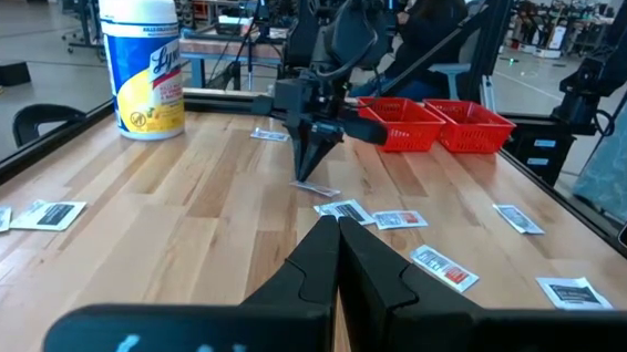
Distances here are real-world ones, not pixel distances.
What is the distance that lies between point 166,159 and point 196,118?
186 millimetres

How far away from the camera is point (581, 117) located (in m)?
0.778

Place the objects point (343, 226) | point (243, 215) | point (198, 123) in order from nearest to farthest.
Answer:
point (343, 226), point (243, 215), point (198, 123)

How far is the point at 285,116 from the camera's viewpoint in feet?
1.584

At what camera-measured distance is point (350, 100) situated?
797 mm

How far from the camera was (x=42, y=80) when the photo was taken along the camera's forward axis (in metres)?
3.528

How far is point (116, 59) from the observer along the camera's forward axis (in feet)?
1.722

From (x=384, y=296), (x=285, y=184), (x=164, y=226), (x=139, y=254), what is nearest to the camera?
(x=384, y=296)

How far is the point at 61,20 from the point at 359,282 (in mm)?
6620

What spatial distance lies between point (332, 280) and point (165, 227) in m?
0.358

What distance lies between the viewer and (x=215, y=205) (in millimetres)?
429

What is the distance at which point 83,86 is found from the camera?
3426 millimetres

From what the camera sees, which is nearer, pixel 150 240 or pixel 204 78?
pixel 150 240

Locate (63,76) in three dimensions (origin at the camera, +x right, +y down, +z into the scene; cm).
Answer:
(-261.4, -103.7, 368.5)

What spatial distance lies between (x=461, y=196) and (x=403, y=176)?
0.280ft

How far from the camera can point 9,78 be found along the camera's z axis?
3278 mm

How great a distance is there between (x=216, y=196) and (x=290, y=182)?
0.336 feet

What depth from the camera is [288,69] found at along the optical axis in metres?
0.736

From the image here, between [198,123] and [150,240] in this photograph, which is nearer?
[150,240]

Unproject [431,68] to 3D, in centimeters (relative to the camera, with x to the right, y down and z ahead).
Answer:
(24.6, -22.5, 74.8)

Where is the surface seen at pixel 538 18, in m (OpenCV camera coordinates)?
(2.665, -1.867, 4.223)

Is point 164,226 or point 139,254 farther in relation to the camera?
point 164,226

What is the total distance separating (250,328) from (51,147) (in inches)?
24.55
